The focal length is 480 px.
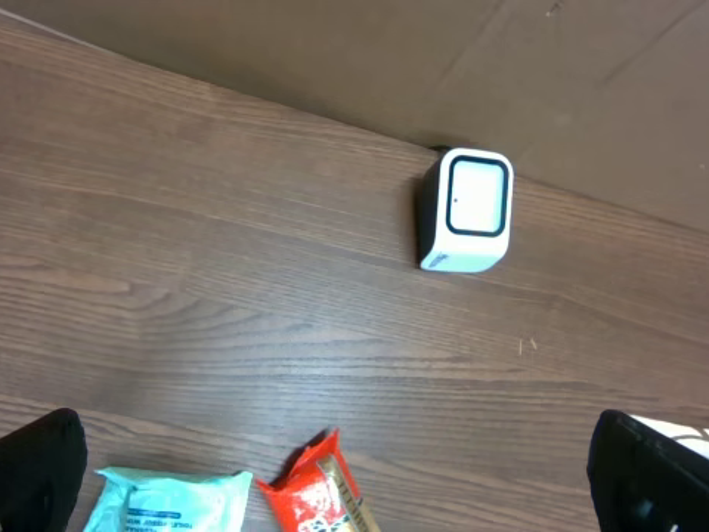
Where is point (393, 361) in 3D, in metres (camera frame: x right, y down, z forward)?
(0.042, 0.104, 0.526)

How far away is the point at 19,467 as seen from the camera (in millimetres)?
73

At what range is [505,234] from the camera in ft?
1.77

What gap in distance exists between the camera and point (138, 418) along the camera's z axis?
433 mm

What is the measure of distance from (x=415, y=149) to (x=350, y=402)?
325mm

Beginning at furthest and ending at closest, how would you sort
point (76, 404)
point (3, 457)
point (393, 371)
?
point (393, 371), point (76, 404), point (3, 457)

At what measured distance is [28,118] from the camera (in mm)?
482

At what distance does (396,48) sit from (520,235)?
28.7 cm

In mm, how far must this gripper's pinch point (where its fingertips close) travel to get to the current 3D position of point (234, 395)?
398

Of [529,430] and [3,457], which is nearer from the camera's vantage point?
[3,457]

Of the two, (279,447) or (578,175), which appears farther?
(578,175)

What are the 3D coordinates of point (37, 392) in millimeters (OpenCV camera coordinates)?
(-285, 113, 414)

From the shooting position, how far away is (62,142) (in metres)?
0.49

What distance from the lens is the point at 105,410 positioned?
1.399 ft

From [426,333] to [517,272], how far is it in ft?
0.51

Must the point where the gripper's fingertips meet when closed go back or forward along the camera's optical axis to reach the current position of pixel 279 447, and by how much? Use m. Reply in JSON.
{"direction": "forward", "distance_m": 0.369}

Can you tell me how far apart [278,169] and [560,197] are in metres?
0.39

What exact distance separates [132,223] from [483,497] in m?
0.47

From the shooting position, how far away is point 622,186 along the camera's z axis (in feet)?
2.15

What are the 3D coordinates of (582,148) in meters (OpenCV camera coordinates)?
(0.276, -0.143, 0.594)

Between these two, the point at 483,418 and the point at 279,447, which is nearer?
the point at 279,447

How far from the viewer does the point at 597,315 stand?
629mm

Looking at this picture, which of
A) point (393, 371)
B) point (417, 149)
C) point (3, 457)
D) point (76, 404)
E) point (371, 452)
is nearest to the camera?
point (3, 457)

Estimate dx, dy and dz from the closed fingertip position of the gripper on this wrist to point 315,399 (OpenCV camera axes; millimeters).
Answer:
(-35, 102, 392)

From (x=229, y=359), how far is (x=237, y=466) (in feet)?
0.33

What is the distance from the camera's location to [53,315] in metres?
0.44

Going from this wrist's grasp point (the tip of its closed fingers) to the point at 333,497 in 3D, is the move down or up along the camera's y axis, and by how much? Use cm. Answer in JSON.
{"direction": "down", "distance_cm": 19.0}
